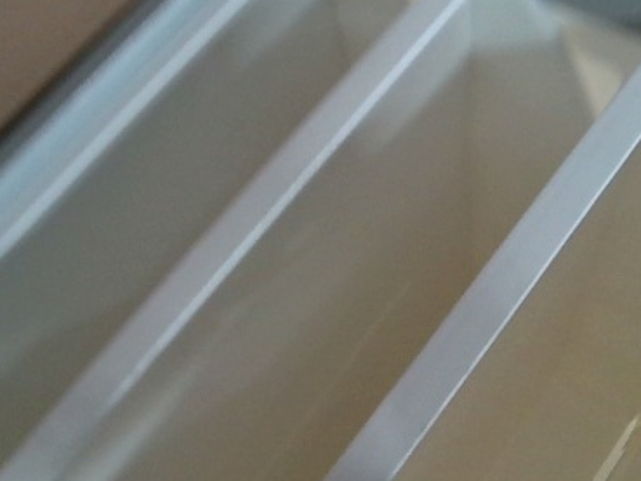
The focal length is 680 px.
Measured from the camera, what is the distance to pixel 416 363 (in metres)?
0.160

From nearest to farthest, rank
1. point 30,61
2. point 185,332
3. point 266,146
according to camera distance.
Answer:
point 185,332, point 30,61, point 266,146

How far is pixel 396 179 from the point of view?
0.230m

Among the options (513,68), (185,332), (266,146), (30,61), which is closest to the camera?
(185,332)

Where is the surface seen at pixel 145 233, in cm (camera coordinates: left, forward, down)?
(6.2, 23.5, -0.2)

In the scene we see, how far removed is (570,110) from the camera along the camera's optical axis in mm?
229

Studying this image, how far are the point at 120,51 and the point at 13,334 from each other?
0.329 ft

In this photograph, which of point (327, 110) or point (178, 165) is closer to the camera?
point (327, 110)

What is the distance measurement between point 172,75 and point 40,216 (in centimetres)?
6.5

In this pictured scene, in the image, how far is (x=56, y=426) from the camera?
169 millimetres

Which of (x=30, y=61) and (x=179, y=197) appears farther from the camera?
(x=179, y=197)

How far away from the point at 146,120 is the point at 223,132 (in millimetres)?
28

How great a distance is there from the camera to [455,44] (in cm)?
21.9

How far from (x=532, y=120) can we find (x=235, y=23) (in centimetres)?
10.9

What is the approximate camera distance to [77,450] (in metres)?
0.168

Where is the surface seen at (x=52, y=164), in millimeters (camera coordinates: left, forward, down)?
(87, 217, -25)

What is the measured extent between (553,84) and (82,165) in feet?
0.518

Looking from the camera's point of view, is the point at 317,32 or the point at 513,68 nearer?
the point at 513,68

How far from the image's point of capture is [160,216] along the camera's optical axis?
237 millimetres

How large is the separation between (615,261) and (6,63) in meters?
0.238

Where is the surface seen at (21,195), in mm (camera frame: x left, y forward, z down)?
(96, 214, -14)

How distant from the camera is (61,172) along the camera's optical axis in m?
0.219

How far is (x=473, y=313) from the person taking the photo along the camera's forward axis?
16.6cm
